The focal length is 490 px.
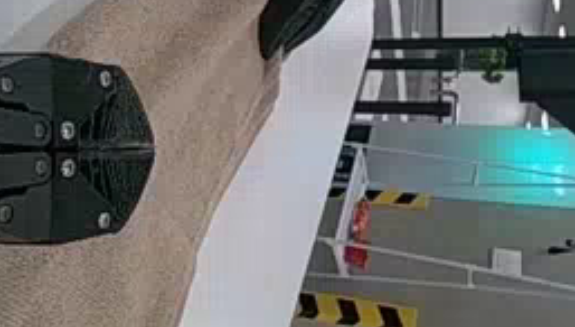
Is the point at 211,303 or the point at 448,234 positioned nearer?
the point at 211,303

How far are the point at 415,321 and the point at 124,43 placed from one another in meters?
2.079

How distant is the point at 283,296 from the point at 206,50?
0.292m

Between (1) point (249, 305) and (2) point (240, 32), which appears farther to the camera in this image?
(1) point (249, 305)

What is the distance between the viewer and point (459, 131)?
8.922ft

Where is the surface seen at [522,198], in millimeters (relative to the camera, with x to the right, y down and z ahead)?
(1153, 170, 2319)

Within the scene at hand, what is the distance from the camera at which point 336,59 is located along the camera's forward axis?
25.18 inches

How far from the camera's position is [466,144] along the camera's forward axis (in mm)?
2640

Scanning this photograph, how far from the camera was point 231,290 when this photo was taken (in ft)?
1.333

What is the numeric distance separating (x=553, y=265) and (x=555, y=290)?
140 millimetres

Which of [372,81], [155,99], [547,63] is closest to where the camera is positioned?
[155,99]

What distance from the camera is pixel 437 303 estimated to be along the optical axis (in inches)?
82.23

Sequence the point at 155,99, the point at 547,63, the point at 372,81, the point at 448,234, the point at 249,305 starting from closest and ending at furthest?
the point at 155,99 → the point at 249,305 → the point at 547,63 → the point at 448,234 → the point at 372,81

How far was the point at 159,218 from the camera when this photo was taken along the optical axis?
28.1 centimetres

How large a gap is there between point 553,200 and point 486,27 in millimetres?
9436

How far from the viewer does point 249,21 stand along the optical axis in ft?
1.188

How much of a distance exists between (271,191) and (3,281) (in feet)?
0.964

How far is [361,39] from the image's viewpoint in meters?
0.758

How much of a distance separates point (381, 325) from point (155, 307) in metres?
2.022

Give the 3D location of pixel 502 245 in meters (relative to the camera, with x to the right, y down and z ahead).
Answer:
(0.990, 0.376, 2.191)

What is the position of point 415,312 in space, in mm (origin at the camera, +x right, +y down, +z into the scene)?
(554, 643, 2095)

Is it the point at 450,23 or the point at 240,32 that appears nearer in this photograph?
the point at 240,32

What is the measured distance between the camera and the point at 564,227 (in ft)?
7.082
